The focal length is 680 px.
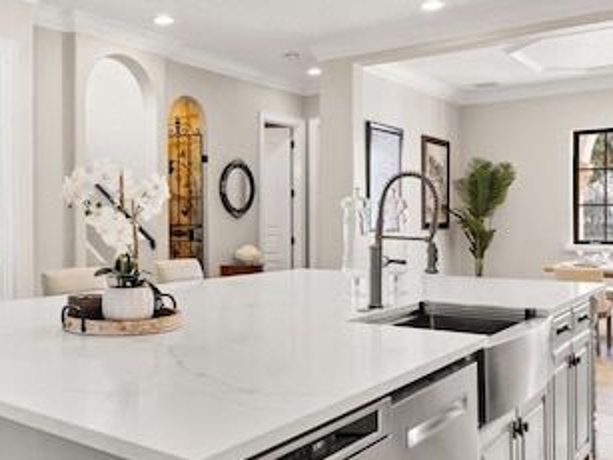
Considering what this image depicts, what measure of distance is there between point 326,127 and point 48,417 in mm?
5614

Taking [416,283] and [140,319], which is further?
[416,283]

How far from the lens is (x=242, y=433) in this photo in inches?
42.6

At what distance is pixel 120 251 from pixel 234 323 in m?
0.45

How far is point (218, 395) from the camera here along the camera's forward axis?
1312 mm

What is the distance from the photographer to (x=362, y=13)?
543 cm

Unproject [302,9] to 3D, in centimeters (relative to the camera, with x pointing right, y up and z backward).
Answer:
(-5, 168, -524)

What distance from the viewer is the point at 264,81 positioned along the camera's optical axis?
7.48 m

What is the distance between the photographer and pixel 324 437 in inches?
51.2

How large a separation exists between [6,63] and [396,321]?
313cm

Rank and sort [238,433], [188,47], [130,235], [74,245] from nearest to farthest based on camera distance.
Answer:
[238,433] < [130,235] < [74,245] < [188,47]

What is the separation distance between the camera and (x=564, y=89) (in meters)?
8.72

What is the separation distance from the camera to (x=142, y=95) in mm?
5899

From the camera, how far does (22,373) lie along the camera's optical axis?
4.63ft

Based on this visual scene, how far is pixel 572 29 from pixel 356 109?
1.81 m

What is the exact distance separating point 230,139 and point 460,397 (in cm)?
546

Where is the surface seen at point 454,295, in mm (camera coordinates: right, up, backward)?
(600, -272, -3021)

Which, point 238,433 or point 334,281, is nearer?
point 238,433

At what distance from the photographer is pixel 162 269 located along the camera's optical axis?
3.75 metres

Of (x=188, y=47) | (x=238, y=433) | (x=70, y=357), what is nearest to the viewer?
(x=238, y=433)

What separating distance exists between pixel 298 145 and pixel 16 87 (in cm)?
432

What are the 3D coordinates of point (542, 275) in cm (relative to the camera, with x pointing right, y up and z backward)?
(280, -54, -894)

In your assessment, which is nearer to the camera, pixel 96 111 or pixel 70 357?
pixel 70 357
